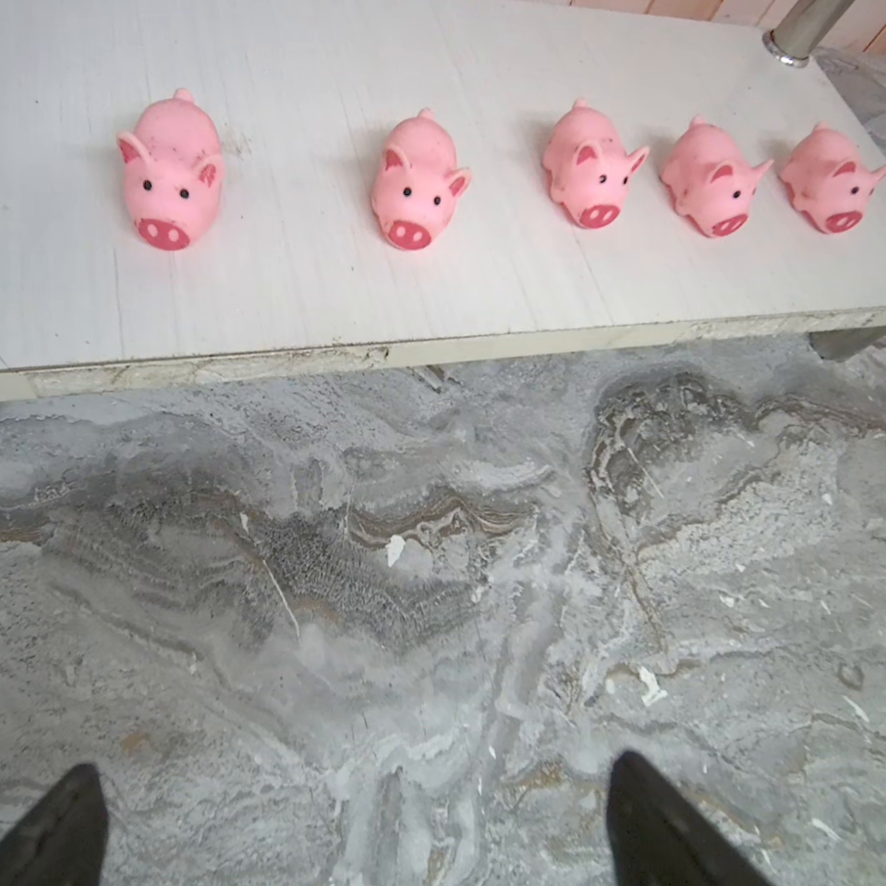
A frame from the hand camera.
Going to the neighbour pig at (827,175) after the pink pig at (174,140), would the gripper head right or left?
right
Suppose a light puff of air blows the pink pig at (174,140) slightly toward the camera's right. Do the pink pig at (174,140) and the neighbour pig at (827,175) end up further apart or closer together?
closer together
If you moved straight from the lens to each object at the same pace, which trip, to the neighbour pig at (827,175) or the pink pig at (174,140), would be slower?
the neighbour pig
